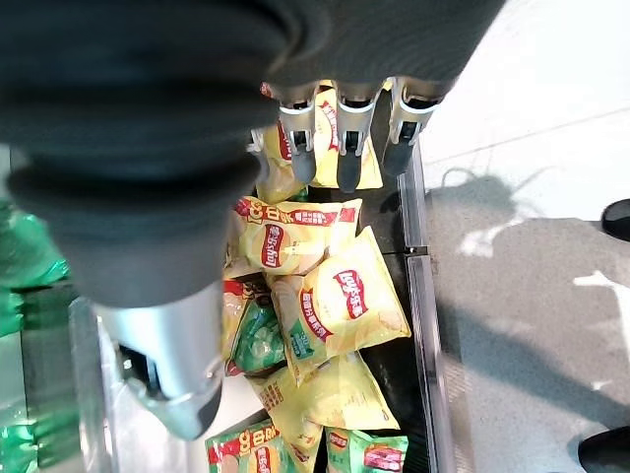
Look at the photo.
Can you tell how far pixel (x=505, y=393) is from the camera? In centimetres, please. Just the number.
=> 55.0
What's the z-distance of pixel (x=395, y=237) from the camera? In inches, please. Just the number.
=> 19.7
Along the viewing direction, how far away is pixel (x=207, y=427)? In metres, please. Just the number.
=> 0.088
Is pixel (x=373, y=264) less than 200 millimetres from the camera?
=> Nope.
